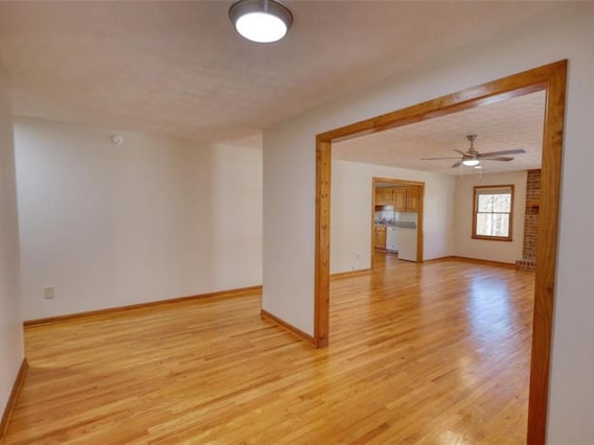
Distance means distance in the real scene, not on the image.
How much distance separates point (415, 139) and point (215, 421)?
13.1 feet

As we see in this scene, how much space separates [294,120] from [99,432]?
308 centimetres

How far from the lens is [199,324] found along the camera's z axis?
384cm

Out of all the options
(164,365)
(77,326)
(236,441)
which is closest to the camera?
(236,441)

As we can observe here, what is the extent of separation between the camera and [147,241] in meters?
4.45

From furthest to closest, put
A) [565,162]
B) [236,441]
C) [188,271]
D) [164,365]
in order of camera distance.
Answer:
[188,271] > [164,365] > [236,441] > [565,162]

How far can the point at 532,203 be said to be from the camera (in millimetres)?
7026

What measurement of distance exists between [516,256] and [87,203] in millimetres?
8707

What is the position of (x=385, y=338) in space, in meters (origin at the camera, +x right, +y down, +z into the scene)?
(0.96, 1.26, 3.34)

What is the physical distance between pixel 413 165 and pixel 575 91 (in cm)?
563

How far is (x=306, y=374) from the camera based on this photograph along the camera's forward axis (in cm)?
265

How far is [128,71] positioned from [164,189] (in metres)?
2.38

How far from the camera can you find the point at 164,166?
4534 millimetres

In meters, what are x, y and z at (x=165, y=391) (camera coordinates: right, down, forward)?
(-1.00, 1.29, 2.44)

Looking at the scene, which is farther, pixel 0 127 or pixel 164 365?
pixel 164 365

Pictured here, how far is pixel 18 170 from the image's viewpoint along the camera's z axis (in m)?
3.65

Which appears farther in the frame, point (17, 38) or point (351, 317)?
point (351, 317)

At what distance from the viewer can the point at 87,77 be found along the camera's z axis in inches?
97.3

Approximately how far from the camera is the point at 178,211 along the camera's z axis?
4.66 metres

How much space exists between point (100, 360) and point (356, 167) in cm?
539

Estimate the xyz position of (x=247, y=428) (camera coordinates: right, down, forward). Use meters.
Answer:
(-0.31, 1.31, 2.01)

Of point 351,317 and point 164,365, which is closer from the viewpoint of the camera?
point 164,365

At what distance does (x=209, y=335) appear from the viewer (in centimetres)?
349
